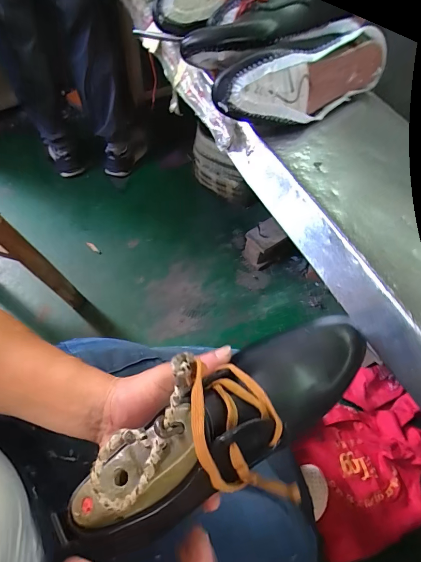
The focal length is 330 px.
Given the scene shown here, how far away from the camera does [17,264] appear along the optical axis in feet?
3.419

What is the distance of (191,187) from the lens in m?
1.292

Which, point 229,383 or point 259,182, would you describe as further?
point 259,182

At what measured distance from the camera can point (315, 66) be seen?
40.6 centimetres

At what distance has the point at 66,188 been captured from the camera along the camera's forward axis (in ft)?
4.294

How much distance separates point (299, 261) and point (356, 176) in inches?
27.74

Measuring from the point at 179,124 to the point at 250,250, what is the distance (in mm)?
490

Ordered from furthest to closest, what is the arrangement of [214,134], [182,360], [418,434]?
[418,434]
[214,134]
[182,360]

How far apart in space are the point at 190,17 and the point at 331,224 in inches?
15.88

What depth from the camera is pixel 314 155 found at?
42.4cm

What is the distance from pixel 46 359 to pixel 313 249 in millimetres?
298

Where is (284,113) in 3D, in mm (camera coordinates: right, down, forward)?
(95, -213, 421)

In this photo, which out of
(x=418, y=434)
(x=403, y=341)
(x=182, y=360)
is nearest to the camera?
(x=182, y=360)

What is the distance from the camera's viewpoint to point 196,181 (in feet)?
4.146

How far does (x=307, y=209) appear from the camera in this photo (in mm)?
380

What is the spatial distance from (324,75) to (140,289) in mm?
787

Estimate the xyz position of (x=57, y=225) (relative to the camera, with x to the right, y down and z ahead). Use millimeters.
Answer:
(-567, -206, 1224)

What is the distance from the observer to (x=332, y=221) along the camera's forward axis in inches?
14.35

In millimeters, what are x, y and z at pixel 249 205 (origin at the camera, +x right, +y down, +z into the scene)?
(131, -257, 1125)

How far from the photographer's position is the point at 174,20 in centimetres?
49.4

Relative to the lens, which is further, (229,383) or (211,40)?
(211,40)

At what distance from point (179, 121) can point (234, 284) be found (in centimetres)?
57.1

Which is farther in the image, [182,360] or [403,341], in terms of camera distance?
[403,341]
